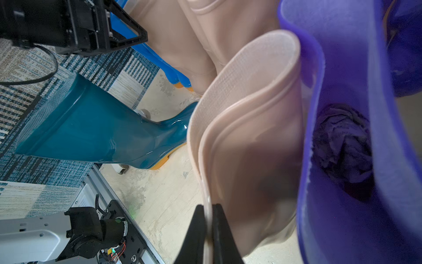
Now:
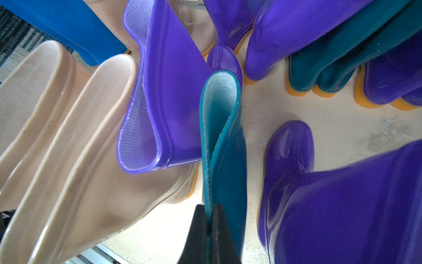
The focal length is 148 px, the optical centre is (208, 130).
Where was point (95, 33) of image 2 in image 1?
hidden
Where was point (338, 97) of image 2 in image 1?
out of view
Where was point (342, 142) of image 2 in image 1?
out of view
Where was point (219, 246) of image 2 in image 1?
on the gripper
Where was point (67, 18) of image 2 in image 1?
hidden
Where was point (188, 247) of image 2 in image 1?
on the gripper
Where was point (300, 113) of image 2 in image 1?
out of view
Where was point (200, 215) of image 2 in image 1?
on the gripper
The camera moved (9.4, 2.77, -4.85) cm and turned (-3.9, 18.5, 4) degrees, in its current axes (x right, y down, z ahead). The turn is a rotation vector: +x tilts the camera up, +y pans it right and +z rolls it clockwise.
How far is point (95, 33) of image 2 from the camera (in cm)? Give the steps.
Match in image 1: hidden, so can't triangulate
Depth by eye ≈ 39.6 cm
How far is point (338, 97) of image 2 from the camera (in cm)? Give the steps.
Match in image 1: out of view, so can't triangulate
Depth by eye ≈ 35.3 cm
